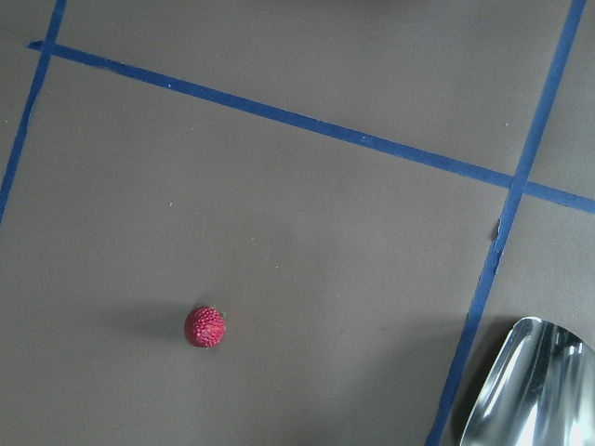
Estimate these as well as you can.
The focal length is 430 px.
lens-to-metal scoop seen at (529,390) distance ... 12.2 inches
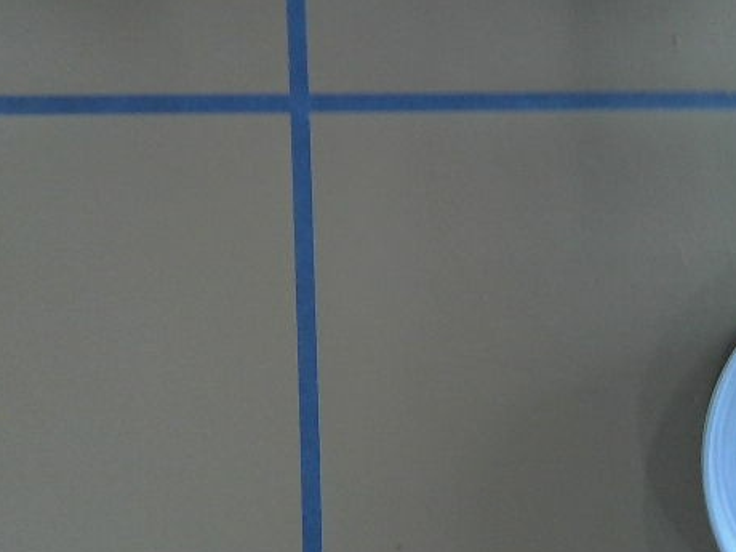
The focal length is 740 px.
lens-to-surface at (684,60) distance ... 16.4 inches
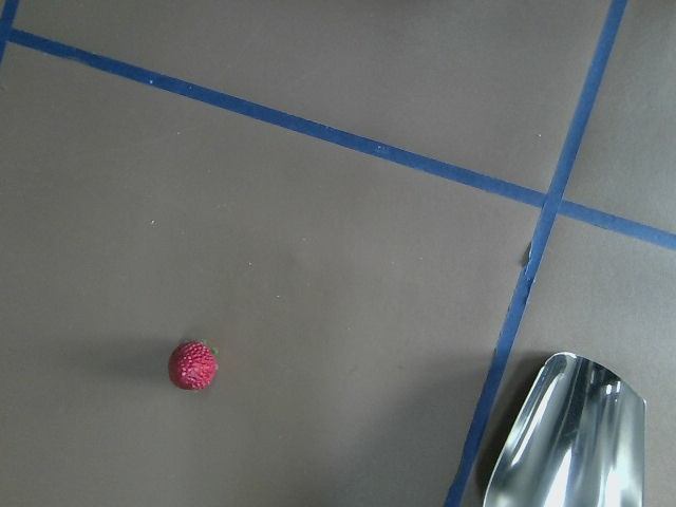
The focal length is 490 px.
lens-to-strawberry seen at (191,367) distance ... 12.3 inches
